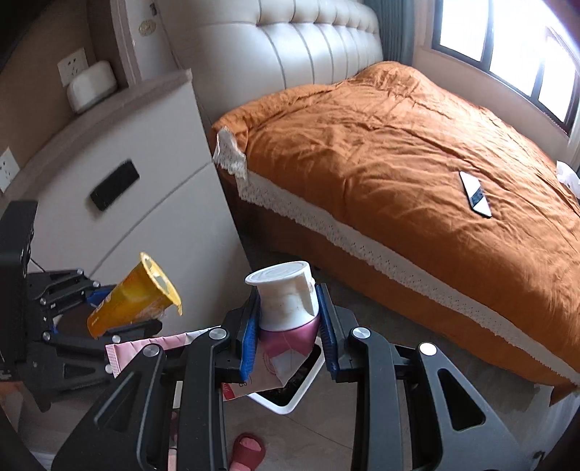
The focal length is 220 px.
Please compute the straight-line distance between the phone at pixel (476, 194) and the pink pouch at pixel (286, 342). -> 635 mm
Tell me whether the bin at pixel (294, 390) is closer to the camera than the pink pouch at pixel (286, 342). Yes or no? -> no
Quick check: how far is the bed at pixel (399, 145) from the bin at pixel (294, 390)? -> 700 mm
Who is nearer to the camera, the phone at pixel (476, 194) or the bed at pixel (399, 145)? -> the phone
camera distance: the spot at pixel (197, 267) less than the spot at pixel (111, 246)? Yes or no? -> no
